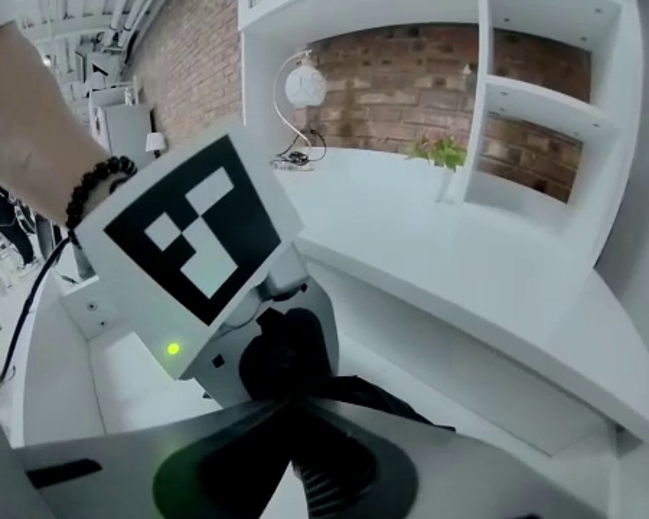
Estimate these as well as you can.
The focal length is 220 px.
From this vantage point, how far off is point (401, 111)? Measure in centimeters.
about 70.0 cm
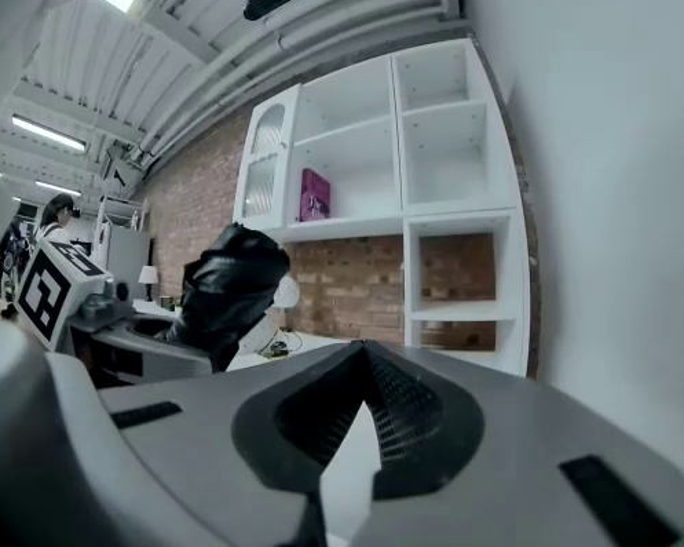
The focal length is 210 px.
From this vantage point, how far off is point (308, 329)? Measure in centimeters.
about 104.3 cm
